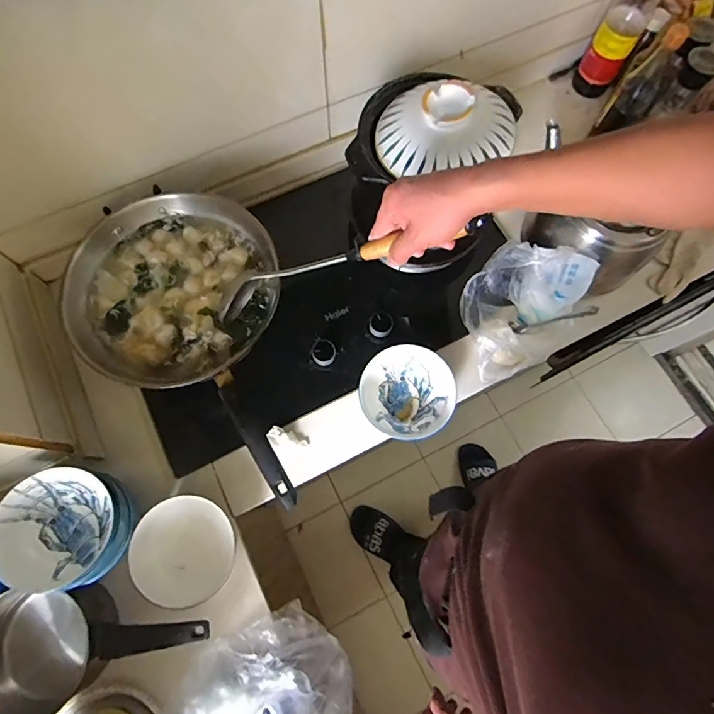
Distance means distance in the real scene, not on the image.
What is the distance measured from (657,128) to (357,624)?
1.477m

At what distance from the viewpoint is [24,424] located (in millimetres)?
598

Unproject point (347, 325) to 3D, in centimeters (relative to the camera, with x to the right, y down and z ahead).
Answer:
(-1.8, -5.8, 81.9)

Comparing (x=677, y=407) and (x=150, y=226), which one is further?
(x=677, y=407)

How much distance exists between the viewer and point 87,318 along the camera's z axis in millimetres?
673

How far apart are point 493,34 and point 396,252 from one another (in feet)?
2.122

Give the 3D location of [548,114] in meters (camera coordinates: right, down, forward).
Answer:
(0.439, -0.557, 1.013)

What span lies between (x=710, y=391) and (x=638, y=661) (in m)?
1.878

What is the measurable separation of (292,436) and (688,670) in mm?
593

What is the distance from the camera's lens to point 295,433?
73.5cm

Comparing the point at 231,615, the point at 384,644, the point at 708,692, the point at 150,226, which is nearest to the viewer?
the point at 708,692

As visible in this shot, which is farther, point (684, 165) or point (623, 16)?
point (623, 16)

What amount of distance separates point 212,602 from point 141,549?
129 mm

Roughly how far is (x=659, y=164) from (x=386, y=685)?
1513 millimetres

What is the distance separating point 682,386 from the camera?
1683 millimetres

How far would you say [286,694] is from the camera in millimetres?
558

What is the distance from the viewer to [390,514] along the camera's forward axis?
149.7 cm

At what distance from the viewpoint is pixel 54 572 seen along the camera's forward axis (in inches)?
23.35

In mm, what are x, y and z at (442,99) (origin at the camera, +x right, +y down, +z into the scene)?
(119, -357, 611)

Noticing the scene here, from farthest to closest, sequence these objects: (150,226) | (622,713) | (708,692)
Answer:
(150,226)
(622,713)
(708,692)

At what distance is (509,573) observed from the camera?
0.336 meters

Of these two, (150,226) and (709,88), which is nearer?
(150,226)

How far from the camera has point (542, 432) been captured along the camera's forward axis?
1604mm
